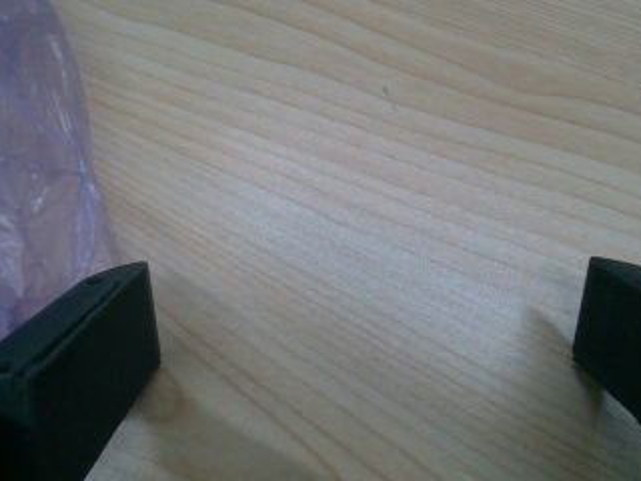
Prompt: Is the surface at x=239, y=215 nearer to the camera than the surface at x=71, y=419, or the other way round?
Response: surface at x=71, y=419

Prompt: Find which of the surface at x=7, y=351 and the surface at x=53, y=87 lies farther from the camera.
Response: surface at x=53, y=87

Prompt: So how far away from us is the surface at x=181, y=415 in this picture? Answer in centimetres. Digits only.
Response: 9.3

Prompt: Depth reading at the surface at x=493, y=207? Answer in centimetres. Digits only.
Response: 11.4

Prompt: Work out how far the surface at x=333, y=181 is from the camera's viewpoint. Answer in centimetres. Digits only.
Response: 11.8

